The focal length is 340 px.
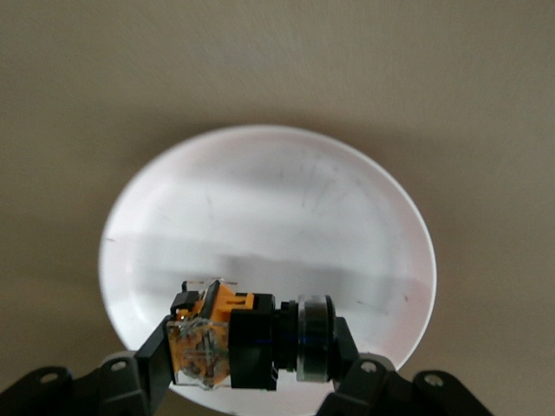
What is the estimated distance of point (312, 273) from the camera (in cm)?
20.1

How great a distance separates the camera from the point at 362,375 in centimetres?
10.7

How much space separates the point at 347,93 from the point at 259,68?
46mm

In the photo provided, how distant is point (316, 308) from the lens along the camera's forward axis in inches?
5.25

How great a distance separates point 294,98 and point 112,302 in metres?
0.153

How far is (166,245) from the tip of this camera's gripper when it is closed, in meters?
0.076

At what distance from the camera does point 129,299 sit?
0.200 m

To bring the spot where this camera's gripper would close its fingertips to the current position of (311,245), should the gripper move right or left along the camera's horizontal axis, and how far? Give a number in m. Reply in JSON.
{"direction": "right", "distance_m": 0.029}

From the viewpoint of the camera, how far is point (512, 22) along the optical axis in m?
0.156

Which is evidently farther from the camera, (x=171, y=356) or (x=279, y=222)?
(x=279, y=222)

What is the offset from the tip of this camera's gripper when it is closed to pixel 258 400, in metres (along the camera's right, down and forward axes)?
(-0.003, 0.066, 0.056)

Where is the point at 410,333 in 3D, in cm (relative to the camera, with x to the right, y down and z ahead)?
(7.6, 7.2, 19.5)

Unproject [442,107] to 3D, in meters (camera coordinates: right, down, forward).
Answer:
(0.083, -0.052, 0.169)

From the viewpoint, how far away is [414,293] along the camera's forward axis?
19.3 cm

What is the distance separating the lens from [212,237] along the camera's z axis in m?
0.196

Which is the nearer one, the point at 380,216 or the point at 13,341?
the point at 380,216

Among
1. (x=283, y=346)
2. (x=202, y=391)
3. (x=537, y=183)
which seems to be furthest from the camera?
(x=202, y=391)

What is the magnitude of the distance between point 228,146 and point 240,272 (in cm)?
7.6

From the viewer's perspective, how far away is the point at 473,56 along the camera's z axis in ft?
0.529

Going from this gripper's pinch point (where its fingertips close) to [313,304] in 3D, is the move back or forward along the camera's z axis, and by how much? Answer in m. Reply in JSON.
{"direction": "back", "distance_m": 0.028}

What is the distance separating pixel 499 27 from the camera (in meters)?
0.157

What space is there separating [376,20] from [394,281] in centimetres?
14.0

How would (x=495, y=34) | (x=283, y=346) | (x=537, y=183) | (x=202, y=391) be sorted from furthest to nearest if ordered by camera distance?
(x=202, y=391), (x=537, y=183), (x=495, y=34), (x=283, y=346)

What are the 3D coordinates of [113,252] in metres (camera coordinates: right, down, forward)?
(-0.092, 0.024, 0.185)

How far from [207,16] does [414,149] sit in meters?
0.123

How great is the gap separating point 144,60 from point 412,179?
15.3cm

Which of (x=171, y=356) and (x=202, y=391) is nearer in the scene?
(x=171, y=356)
